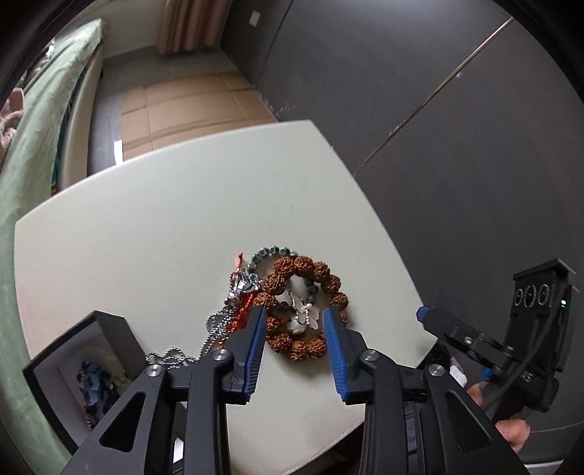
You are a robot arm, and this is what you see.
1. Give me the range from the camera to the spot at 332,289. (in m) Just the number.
0.201
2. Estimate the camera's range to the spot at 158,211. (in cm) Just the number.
18.3
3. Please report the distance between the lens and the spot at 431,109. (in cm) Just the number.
38.7
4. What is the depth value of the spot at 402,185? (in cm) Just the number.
56.5
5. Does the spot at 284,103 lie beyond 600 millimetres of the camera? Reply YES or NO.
YES
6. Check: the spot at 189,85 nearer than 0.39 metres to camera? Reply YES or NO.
NO
